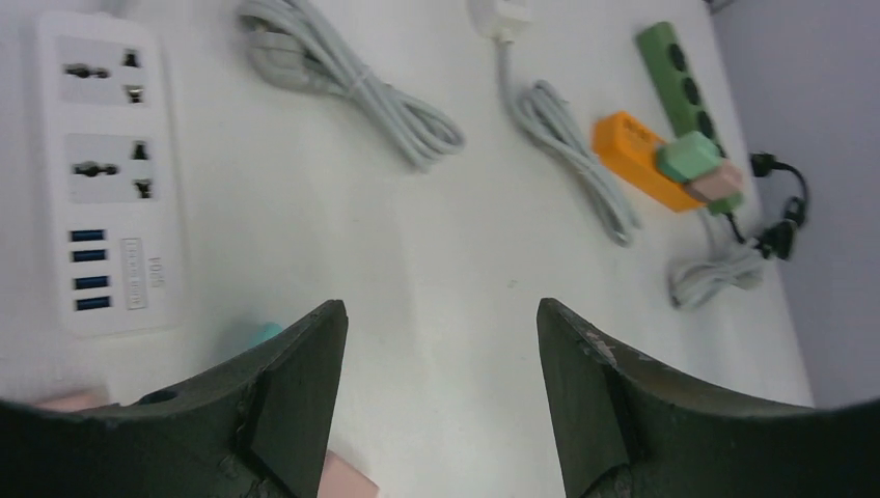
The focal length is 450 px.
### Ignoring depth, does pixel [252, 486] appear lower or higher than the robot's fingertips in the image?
lower

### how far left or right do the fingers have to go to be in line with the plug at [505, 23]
right by 5.8 cm

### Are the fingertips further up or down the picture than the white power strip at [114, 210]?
down

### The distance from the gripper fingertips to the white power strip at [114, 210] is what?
16.9 cm

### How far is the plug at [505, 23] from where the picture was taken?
40.4 cm

